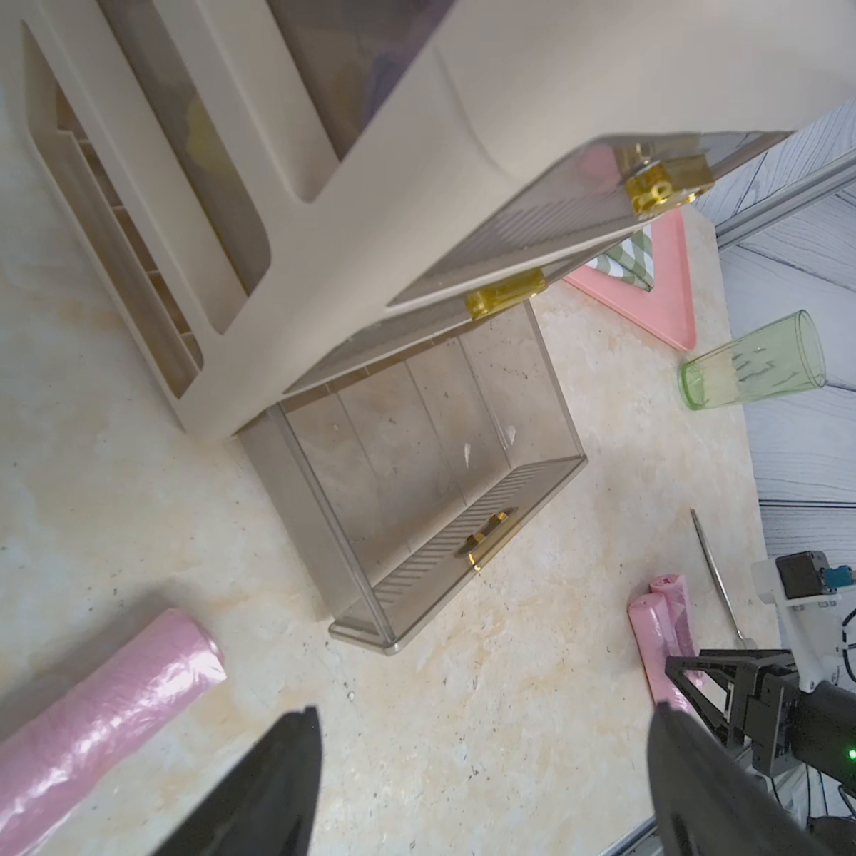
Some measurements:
(1) How far is the pink roll @ (6, 804) from my fingertips?
[a] 0.490m
[b] 0.293m
[c] 0.175m
[d] 0.821m
Solution: c
